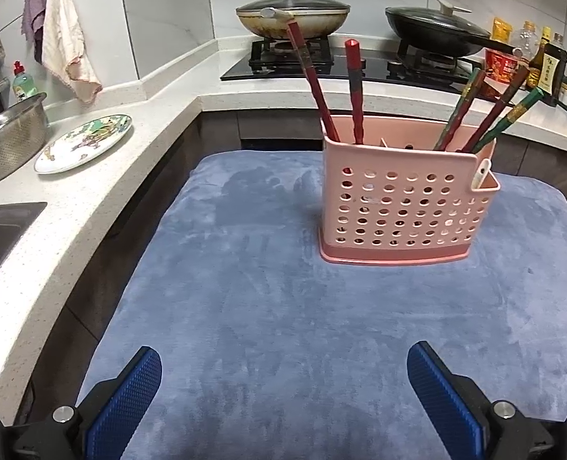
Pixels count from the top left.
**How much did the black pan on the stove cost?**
I can't tell its price from the photo.

**Need the closer of the blue-grey mat seen at x=280, y=332 and the patterned plate seen at x=84, y=143 to the camera.**
The blue-grey mat.

**What distance is there between the patterned plate seen at x=84, y=143 and the spot at pixel x=375, y=98?**
57.7 cm.

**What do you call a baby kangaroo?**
A joey

**Less than 50 cm between the lens and the spot at pixel x=375, y=98?**
No.

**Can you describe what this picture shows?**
A kitchen with a blue-grey surface in front, a pink perforated holder with chopsticks in it, and a pale counter behind with a stove, pans and a plate, seen between two gripper fingers.

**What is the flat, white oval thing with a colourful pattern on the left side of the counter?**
A patterned plate

